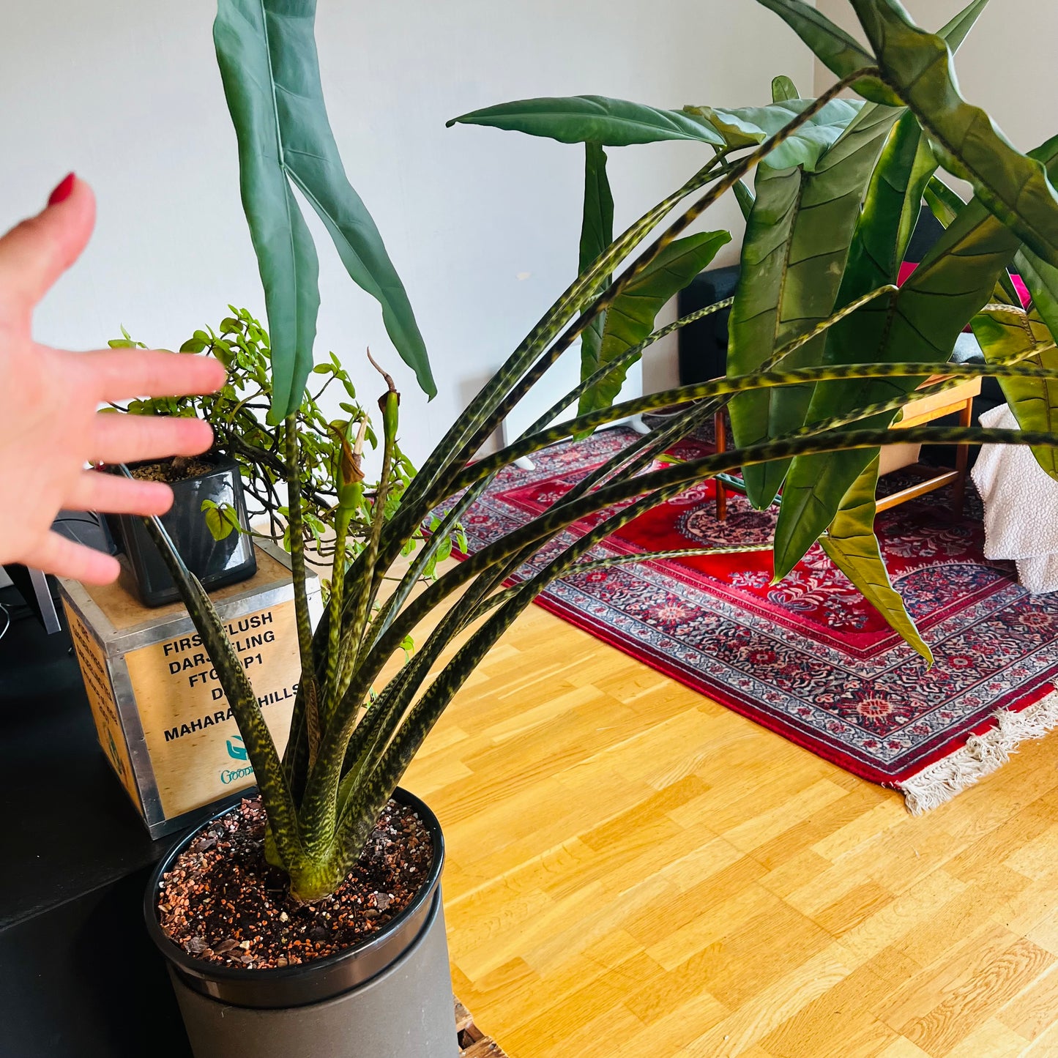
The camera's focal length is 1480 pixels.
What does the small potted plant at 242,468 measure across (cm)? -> 25.7 centimeters.
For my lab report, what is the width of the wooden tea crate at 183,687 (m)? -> 0.203 meters.
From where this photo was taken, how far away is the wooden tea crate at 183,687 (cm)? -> 119.2 centimeters.
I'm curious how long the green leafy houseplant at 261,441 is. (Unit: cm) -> 31.7 centimeters.
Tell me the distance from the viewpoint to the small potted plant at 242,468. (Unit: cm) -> 126.4 centimeters.
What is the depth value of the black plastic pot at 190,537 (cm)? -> 117.9 centimeters.
